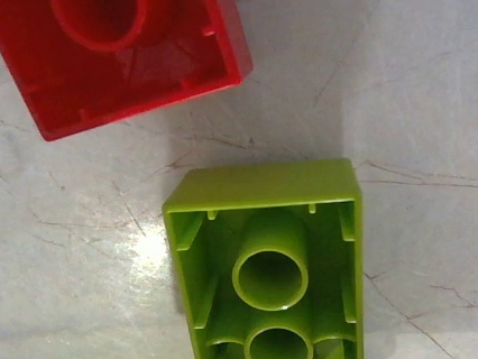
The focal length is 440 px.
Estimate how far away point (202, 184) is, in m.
0.080
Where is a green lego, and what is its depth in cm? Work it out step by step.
Position in the image: (265, 237)
Endpoints: (188, 317), (361, 314)
Size in pixels = √((361 - 188)² + (317 - 314)²) = 173 px
True size ≈ 3.1 cm
Distance from the camera = focal length × true size / size in pixels = 440 × 3.1 / 173 = 7.9 cm
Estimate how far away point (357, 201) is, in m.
0.067
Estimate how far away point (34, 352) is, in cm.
11.5
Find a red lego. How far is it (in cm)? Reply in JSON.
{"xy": [108, 35], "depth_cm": 6.4}
